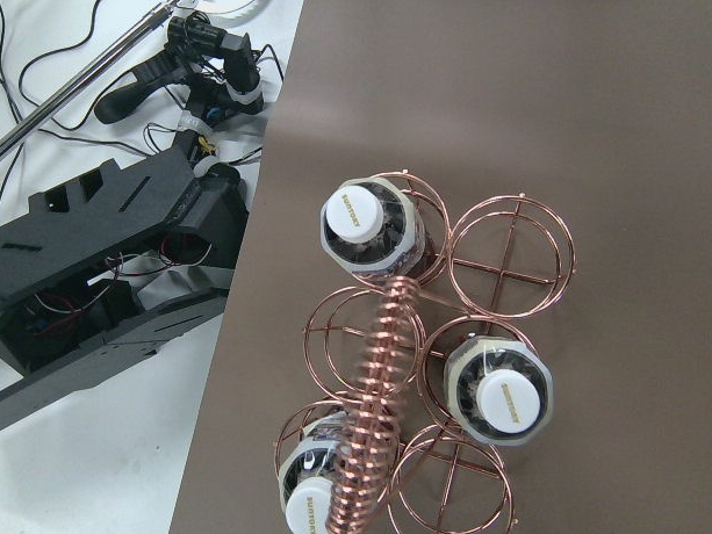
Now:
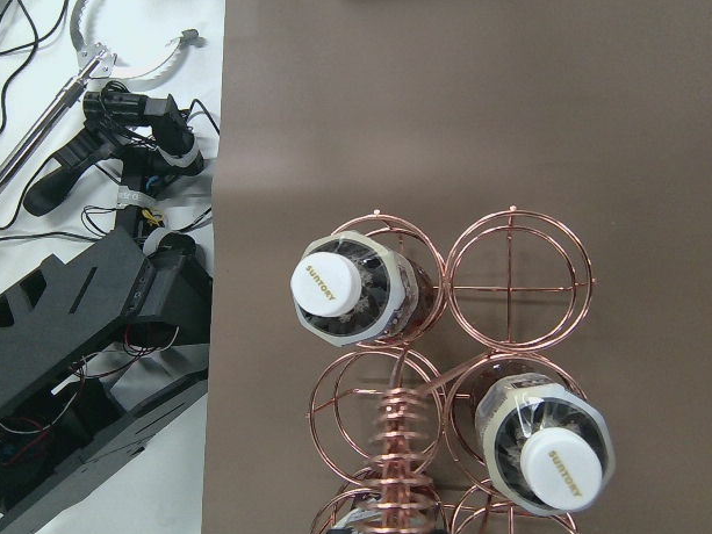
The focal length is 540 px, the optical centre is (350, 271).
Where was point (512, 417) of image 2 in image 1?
[478, 359]
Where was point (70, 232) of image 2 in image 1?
[129, 145]
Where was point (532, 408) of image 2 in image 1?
[496, 355]
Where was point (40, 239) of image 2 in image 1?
[101, 146]
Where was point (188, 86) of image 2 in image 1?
[264, 31]
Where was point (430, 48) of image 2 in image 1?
[493, 36]
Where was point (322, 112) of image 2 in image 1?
[380, 76]
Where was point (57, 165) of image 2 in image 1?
[133, 79]
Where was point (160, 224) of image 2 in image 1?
[212, 153]
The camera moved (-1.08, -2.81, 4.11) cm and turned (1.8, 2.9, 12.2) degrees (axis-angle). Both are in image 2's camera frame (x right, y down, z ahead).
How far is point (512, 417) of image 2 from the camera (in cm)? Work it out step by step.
Match in image 1: (478, 359)
Lens distortion: small
Corrected for the turn = (478, 359) rotated by (-1.8, -2.9, -12.2) degrees = (468, 349)
Disparity in y = 349 − 417 = -68 px
Pixels from centre = 349 − 271 = 78 px
Depth = (focal length × move down − pixels from centre × move ahead) ÷ disparity = (540 × (-2.81) − 78 × 4.11) ÷ (-68) = (-1517.4 − 320.58) ÷ (-68) = -1837.98 ÷ (-68) = 27.0 cm
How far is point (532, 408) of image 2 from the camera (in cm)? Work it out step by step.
Match in image 1: (496, 355)
Lens distortion: small
Corrected for the turn = (496, 355) rotated by (-1.8, -2.9, -12.2) degrees = (484, 341)
Disparity in y = 341 − 408 = -67 px
Pixels from centre = 341 − 271 = 70 px
Depth = (focal length × move down − pixels from centre × move ahead) ÷ disparity = (540 × (-2.81) − 70 × 4.11) ÷ (-67) = (-1517.4 − 287.7) ÷ (-67) = -1805.1 ÷ (-67) = 26.9 cm
